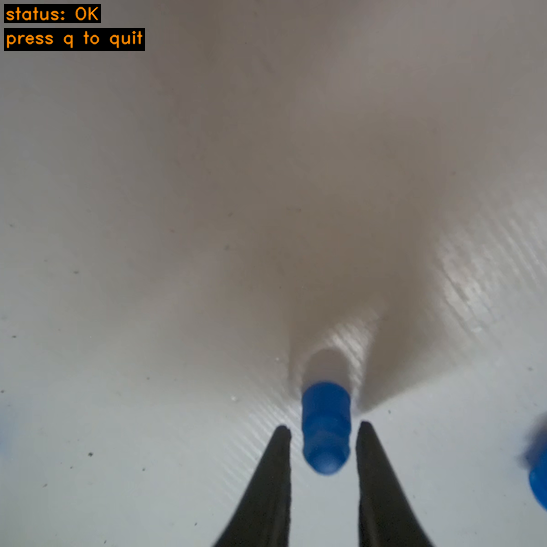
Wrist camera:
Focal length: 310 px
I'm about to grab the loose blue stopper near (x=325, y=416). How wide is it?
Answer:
Roughly 1.5 cm.
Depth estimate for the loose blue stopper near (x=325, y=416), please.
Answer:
Close to 9.1 cm.
